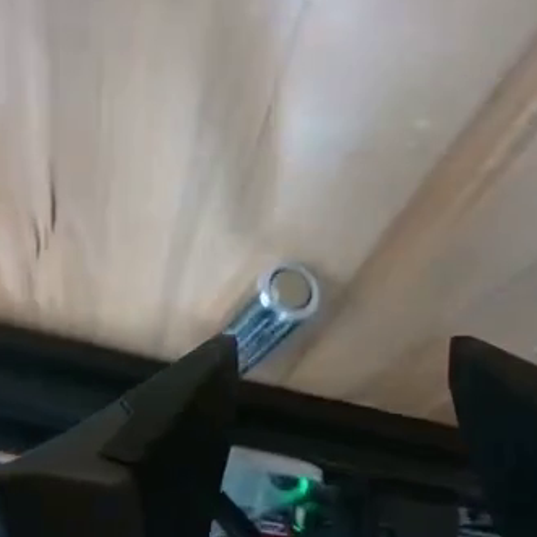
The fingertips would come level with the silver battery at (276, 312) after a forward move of 1.5 centimetres.
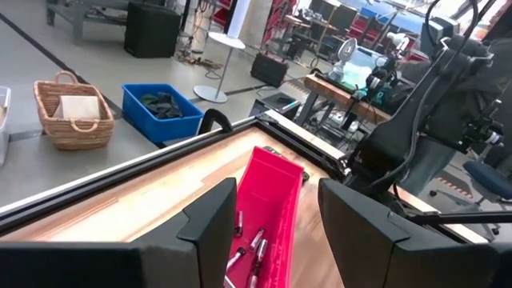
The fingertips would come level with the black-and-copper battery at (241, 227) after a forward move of 26.7 centimetres.
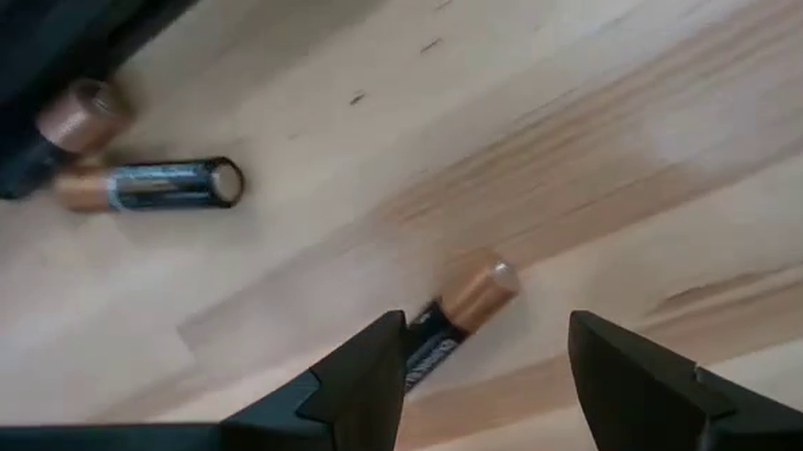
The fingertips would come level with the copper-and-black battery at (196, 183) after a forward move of 1.6 centimetres.
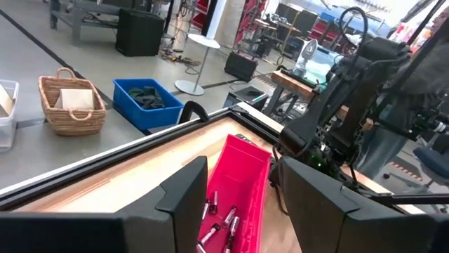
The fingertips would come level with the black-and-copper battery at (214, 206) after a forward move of 26.2 centimetres.
